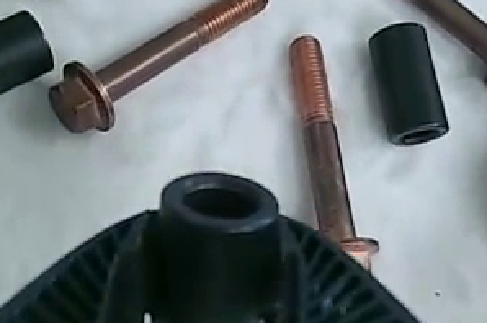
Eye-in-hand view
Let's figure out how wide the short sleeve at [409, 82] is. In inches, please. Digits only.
0.7
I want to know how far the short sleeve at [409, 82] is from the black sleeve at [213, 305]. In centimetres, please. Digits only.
11.9
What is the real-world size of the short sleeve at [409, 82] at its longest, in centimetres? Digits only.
3.7
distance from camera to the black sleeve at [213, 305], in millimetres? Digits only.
123
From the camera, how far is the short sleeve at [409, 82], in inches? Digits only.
8.6
